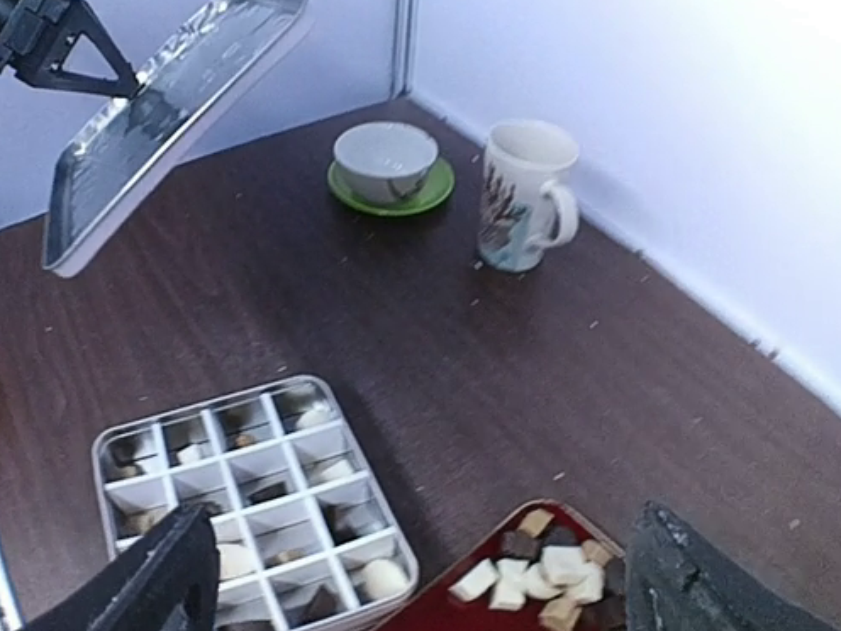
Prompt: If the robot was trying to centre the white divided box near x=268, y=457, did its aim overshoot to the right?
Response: Yes

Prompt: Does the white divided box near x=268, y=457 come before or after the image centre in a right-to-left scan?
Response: After

